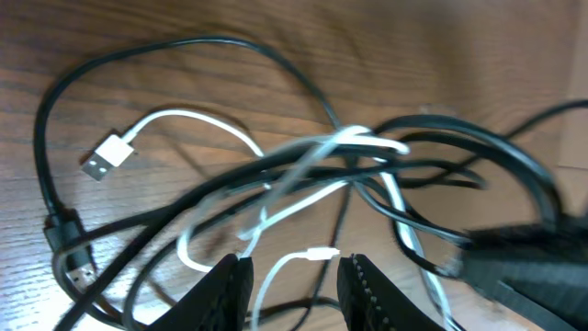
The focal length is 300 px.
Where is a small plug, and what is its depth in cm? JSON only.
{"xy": [113, 151], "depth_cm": 17.2}
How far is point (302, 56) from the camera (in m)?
0.241
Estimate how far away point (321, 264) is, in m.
0.285
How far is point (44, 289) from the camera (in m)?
0.164
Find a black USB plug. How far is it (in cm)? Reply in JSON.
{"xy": [64, 229], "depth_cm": 16.3}
